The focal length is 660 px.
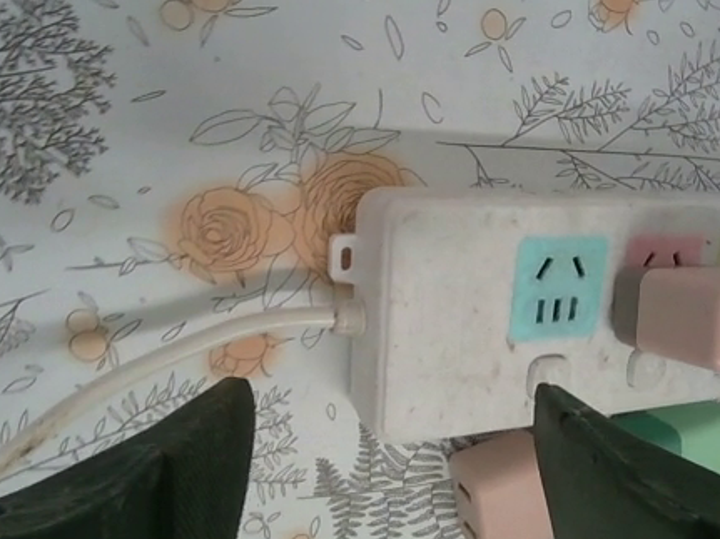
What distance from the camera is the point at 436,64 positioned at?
0.213 m

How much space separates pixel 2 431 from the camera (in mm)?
194

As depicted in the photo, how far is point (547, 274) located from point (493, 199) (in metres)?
0.031

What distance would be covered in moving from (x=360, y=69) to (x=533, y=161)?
7.1 centimetres

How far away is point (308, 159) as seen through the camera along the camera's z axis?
0.206 metres

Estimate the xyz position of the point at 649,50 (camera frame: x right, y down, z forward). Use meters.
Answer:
(0.105, -0.079, 0.237)

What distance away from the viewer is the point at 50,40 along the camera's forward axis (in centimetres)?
17.8

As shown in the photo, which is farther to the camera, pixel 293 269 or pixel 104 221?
pixel 293 269

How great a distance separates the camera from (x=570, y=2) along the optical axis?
223mm

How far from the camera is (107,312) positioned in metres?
0.197

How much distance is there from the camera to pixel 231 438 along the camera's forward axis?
5.01 inches

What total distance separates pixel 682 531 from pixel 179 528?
70 millimetres

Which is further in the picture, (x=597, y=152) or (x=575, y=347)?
(x=597, y=152)

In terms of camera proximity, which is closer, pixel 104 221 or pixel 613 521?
pixel 613 521

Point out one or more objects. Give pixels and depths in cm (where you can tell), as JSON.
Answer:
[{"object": "cable", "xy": [156, 361]}, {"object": "loose plug", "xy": [501, 494], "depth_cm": 22.7}]

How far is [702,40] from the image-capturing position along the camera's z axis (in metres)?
0.244

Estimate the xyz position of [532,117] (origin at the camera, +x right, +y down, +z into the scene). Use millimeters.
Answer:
(60, -52, 228)

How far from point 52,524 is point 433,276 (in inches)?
5.51
